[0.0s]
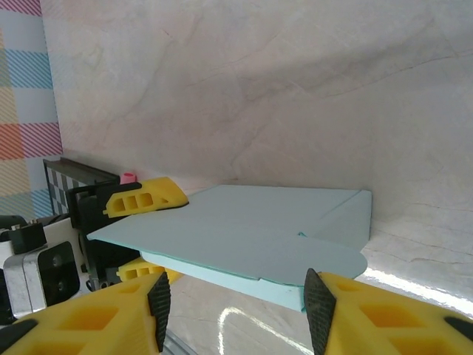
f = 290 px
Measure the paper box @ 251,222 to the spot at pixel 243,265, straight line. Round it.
roughly 2 inches
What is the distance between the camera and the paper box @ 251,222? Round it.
roughly 7 inches
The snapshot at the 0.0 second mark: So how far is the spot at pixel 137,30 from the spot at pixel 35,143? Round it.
roughly 21 inches
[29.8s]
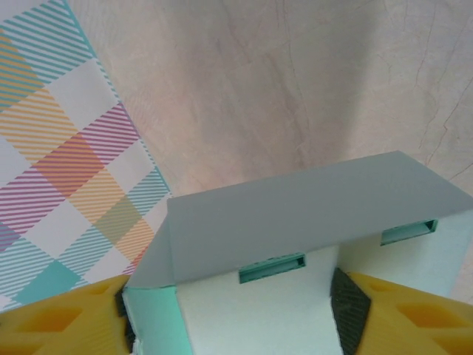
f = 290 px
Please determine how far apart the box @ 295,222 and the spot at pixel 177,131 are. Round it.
roughly 14 inches
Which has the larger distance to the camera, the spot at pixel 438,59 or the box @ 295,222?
the spot at pixel 438,59
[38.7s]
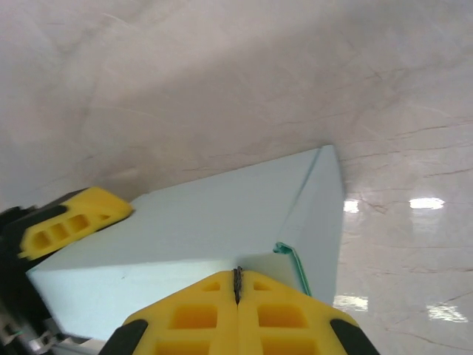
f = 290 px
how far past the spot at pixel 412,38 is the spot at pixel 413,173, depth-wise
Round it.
roughly 1 inch
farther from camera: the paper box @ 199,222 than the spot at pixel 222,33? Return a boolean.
false
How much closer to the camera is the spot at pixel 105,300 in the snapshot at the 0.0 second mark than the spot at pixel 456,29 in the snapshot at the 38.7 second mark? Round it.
2 inches
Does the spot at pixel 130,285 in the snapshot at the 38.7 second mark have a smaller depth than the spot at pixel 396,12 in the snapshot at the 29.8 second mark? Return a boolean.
true
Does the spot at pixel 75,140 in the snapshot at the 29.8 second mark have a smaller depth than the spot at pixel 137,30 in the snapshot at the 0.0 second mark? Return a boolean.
false
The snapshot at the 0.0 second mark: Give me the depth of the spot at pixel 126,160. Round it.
roughly 19 inches
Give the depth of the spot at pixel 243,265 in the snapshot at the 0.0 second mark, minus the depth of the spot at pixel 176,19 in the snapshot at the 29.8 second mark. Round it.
-6 inches
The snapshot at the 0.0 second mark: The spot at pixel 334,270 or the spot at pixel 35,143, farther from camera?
the spot at pixel 35,143
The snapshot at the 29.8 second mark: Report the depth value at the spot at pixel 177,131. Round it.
roughly 17 inches
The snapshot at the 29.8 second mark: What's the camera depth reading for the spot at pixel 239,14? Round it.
roughly 9 inches
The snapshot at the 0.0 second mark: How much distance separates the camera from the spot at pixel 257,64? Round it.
roughly 10 inches
